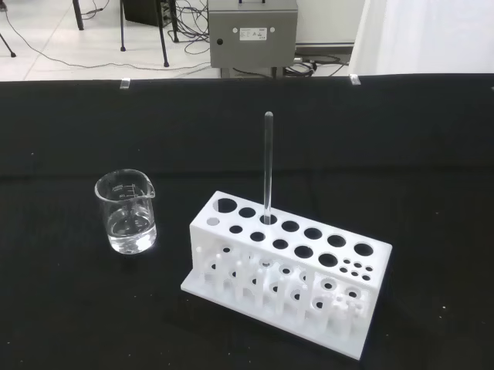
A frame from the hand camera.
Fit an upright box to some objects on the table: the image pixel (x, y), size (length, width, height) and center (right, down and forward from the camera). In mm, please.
- white test tube rack: [312, 280], [224, 97, 89], [42, 102, 566] mm
- clear glass beaker: [125, 196], [70, 67, 97], [-158, 38, 634] mm

